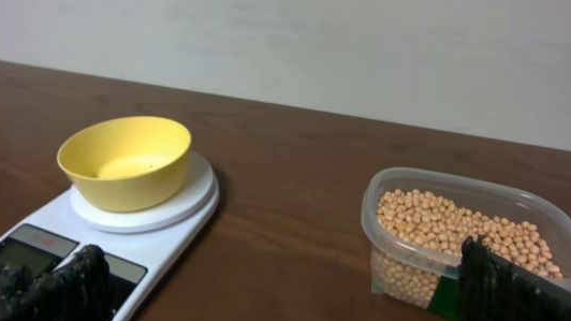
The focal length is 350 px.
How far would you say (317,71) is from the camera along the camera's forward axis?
1.921 feet

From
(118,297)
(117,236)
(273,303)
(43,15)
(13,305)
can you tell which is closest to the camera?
(13,305)

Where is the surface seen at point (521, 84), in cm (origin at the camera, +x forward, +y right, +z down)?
(50.4, 34.0, -11.0)

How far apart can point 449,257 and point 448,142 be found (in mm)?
334

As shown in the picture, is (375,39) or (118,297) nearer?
(118,297)

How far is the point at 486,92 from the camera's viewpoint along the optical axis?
524 millimetres

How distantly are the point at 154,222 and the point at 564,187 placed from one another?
1.598ft

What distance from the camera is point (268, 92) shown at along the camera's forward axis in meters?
0.632

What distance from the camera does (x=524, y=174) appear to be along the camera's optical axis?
18.24 inches

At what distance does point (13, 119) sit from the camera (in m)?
0.556

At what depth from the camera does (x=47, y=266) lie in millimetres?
283

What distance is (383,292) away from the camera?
0.967 ft

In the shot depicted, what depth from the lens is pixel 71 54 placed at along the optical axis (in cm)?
72.4

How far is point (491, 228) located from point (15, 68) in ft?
3.189

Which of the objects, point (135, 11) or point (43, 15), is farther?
point (43, 15)

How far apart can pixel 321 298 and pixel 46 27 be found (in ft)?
2.566

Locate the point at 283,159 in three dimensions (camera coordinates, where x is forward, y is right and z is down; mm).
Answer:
(477, -2, -2)

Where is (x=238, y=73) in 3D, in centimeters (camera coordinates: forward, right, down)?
(63.0, -8.5, -15.8)

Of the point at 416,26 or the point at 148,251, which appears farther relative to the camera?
the point at 416,26

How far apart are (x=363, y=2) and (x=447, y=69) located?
0.525 ft

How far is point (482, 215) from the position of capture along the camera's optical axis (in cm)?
30.6

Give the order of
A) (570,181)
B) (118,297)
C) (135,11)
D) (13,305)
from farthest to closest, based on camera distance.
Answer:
(135,11) > (570,181) > (118,297) > (13,305)

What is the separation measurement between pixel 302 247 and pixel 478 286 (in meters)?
0.262
